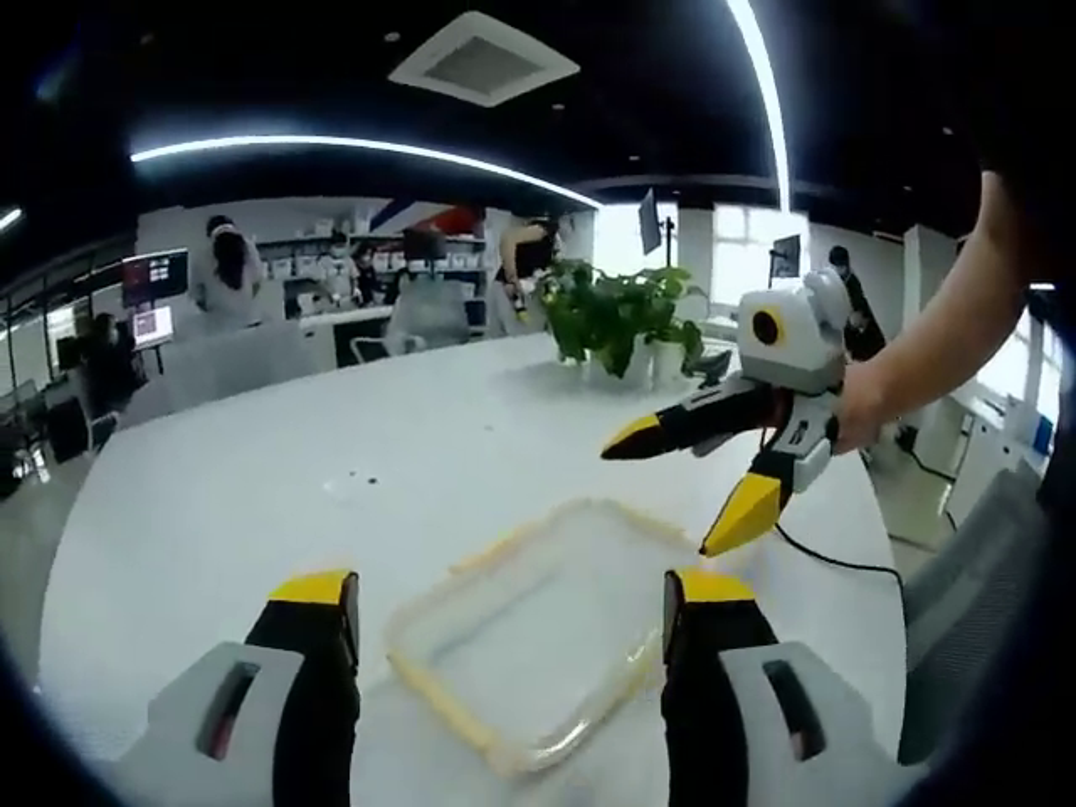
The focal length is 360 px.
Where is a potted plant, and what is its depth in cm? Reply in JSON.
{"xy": [622, 320], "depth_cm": 67.4}
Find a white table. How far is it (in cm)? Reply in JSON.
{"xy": [303, 454], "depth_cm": 43.7}
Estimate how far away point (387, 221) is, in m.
4.52
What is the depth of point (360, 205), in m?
4.21
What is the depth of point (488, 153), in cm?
350.7
